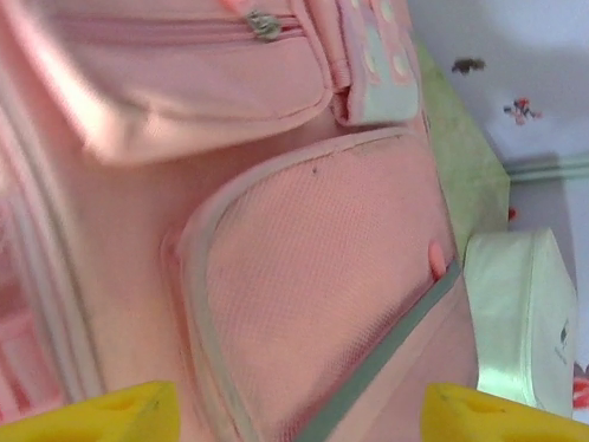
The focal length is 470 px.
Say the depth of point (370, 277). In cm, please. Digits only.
20.7

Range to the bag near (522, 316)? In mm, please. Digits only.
525

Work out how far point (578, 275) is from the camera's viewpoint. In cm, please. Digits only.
73.8

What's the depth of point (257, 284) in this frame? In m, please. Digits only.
0.155

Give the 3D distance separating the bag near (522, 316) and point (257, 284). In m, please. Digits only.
0.468

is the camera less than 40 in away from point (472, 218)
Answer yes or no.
Yes

